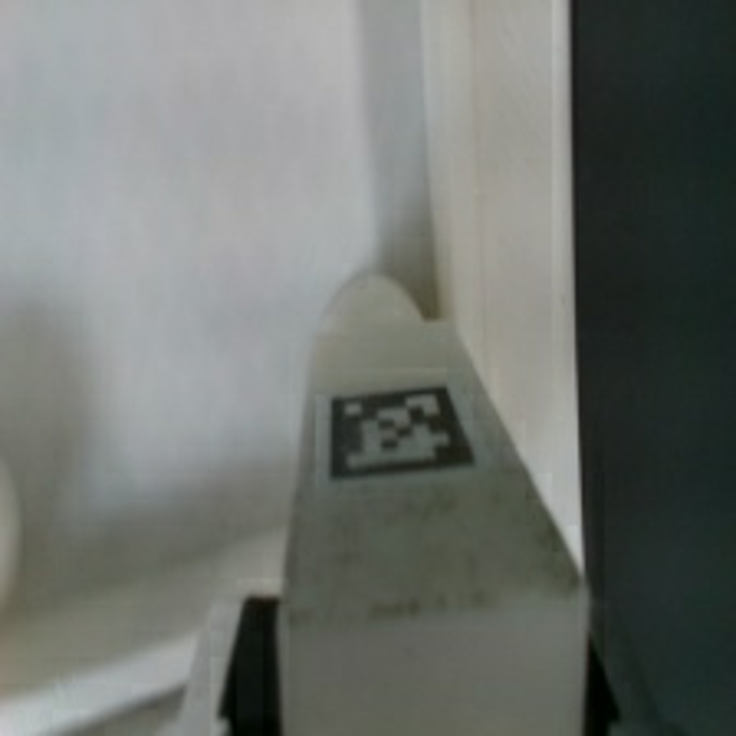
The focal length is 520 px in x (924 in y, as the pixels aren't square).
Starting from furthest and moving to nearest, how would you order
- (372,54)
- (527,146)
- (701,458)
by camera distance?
(701,458) → (372,54) → (527,146)

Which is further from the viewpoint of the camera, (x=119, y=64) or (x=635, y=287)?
(x=635, y=287)

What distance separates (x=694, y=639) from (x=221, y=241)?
0.161 meters

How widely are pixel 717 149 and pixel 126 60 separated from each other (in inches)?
6.19

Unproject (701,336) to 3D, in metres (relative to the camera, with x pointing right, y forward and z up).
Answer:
(0.096, 0.152, 0.004)

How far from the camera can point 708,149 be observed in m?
0.144

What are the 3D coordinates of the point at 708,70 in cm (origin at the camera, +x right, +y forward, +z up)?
(9.1, 14.1, 4.4)

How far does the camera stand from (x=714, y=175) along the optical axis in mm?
145

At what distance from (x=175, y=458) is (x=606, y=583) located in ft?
0.425

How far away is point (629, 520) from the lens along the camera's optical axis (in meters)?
0.159

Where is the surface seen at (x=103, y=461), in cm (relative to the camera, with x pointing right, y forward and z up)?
(-7.3, 14.2, -1.5)

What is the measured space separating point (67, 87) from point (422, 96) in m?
0.088

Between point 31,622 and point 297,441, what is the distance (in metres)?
0.080

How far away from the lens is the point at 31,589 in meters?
0.145

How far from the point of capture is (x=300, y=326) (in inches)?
5.53

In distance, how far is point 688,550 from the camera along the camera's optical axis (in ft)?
0.532

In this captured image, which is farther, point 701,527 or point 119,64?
point 701,527

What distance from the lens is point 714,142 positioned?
0.144 metres

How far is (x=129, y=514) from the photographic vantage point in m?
0.144

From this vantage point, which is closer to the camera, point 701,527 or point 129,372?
point 129,372

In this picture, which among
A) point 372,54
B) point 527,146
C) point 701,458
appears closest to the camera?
point 527,146

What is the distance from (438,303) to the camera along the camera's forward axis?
13.9cm

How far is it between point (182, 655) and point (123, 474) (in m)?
0.037
